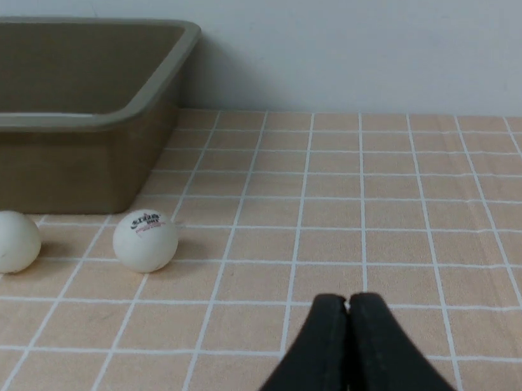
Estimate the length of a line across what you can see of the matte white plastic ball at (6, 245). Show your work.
Real span ≈ 3.9 cm
Edges: (6, 211), (6, 273)
Apparent span = 273 - 211 = 62 px
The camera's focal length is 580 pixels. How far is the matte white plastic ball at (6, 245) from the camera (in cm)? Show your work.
Depth = focal length * real span / apparent span = 580 * 3.9 / 62 = 36.5 cm
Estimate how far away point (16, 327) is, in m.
0.34
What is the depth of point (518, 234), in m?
0.41
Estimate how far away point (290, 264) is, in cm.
38.6
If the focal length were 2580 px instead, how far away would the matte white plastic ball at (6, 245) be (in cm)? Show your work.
Depth = focal length * real span / apparent span = 2580 * 3.9 / 62 = 162.3 cm
